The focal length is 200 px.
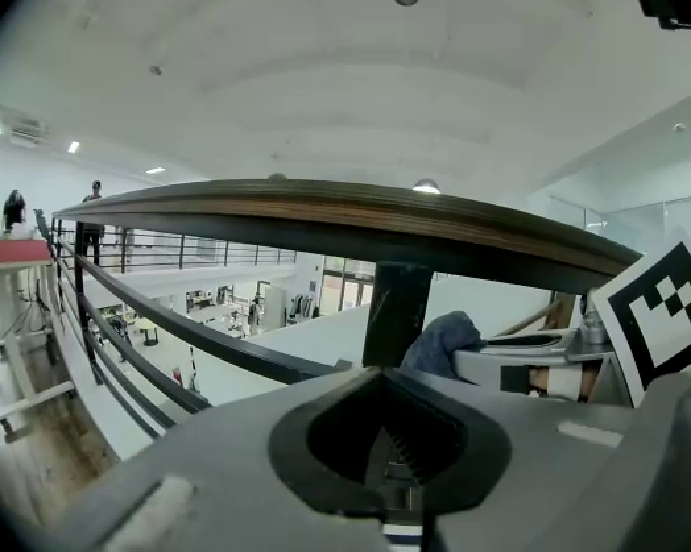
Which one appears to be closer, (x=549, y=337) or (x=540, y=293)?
(x=549, y=337)

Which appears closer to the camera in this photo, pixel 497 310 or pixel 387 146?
pixel 497 310

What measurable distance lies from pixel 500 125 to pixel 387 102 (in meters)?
2.022

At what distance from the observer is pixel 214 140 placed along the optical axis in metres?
3.463

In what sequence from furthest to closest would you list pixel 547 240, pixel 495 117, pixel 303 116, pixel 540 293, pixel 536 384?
1. pixel 303 116
2. pixel 495 117
3. pixel 540 293
4. pixel 547 240
5. pixel 536 384

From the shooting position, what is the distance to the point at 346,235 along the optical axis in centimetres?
20.0

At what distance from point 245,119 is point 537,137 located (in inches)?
205.83

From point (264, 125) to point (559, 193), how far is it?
18.990ft

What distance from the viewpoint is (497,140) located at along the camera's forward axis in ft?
8.132

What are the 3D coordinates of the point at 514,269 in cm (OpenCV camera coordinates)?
(17.2, -0.6, 16.1)

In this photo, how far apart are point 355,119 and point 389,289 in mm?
4314

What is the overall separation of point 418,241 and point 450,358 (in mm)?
112

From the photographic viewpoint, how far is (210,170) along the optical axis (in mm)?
3834

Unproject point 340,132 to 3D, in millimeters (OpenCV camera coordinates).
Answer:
(-188, -3048, 3740)

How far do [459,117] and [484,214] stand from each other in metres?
3.961

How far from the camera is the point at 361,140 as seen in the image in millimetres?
3870

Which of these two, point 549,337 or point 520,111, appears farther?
point 520,111

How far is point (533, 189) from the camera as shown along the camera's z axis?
1.727m

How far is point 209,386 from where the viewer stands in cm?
236.4

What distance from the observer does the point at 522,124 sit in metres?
1.678

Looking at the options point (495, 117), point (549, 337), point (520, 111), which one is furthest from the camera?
point (495, 117)

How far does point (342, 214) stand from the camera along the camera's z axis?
19.1 centimetres

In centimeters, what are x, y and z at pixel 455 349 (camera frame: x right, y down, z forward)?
(9.2, 6.5, 15.0)
